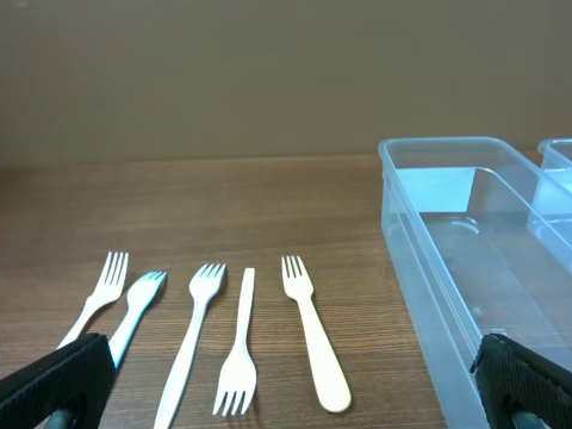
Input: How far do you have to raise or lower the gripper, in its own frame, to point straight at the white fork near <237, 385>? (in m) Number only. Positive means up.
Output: -0.157
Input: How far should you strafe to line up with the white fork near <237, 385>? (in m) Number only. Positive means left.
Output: 0.042
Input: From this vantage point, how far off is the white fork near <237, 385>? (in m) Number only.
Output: 0.275
